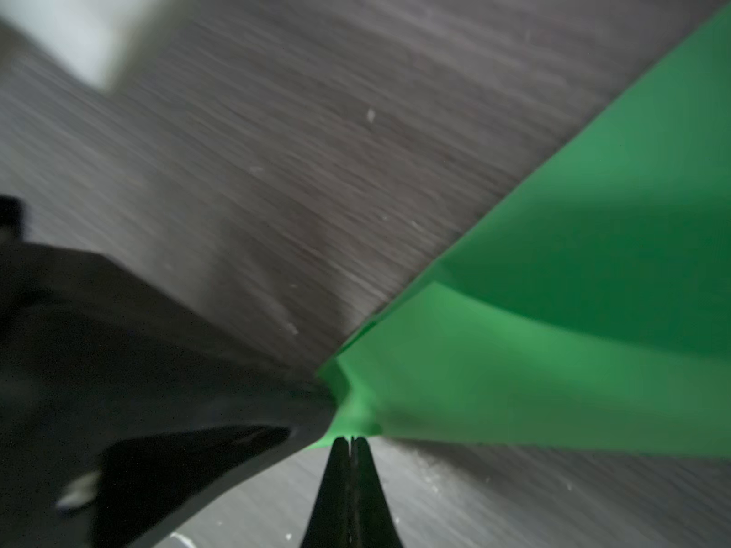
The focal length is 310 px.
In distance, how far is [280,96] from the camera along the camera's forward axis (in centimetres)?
9.8

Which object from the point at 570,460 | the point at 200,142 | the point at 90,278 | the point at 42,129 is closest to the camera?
the point at 90,278

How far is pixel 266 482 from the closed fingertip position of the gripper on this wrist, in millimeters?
55

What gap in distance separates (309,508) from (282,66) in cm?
14.8

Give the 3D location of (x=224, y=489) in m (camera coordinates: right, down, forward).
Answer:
(-0.040, 0.057, 0.085)

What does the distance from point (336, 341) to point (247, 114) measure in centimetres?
7.8

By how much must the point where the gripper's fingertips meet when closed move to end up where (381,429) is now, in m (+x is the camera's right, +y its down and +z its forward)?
(0.009, -0.002, 0.009)

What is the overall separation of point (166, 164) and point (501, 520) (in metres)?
0.164

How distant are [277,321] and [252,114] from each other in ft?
0.220

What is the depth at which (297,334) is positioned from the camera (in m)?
0.109

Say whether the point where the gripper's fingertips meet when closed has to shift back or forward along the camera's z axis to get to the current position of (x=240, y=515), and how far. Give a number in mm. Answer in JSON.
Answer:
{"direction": "forward", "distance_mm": 37}

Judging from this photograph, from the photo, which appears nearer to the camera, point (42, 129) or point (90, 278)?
point (90, 278)

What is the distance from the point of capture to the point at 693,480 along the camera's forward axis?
7.8 cm

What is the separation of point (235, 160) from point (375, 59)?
2.20 inches

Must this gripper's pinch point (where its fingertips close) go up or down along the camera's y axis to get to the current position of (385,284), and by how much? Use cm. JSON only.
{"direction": "up", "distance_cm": 4.8}

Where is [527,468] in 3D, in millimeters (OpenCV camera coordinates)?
(47, 53, 90)

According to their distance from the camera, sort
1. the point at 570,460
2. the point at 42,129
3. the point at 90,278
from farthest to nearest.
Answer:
the point at 42,129 → the point at 570,460 → the point at 90,278

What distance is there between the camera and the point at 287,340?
0.110 meters

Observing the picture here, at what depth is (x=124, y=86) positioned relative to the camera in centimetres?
11.8

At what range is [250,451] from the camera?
87 millimetres

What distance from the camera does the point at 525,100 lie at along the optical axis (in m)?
0.078

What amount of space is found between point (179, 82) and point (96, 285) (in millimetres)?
82

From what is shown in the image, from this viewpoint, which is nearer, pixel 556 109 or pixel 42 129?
pixel 556 109

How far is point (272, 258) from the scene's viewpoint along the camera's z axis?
10.8cm

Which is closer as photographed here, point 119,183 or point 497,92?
point 497,92

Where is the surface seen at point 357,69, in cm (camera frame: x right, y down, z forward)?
(-0.3, -5.6, 8.9)

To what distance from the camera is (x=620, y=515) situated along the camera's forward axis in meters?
0.084
